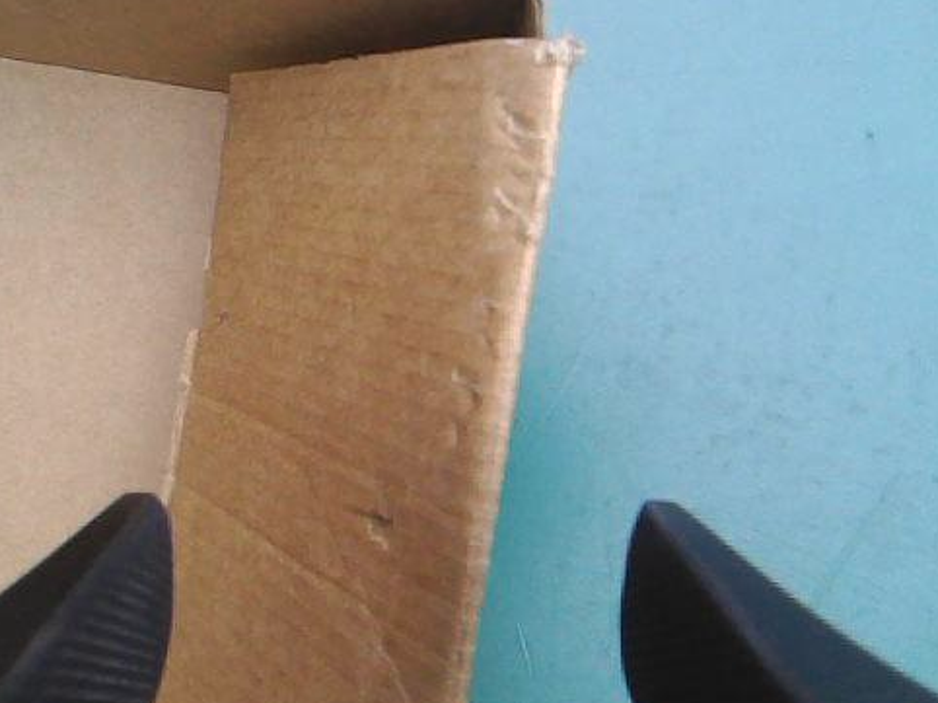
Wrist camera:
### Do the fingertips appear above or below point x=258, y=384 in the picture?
Below

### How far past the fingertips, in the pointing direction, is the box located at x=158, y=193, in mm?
146mm

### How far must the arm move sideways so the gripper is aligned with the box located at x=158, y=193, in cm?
Left 6.2cm

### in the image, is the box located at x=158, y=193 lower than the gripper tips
No

